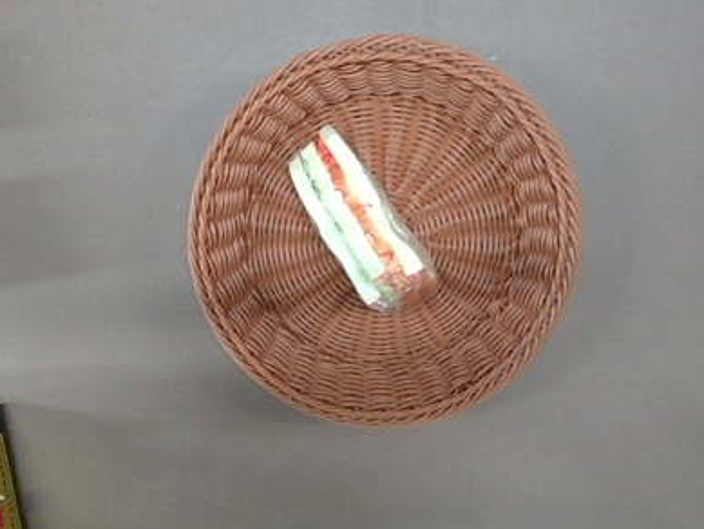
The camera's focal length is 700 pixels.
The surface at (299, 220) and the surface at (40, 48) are 0.246 m apart.
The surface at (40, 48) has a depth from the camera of 0.564 m.
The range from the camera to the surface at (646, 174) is 0.577 m.
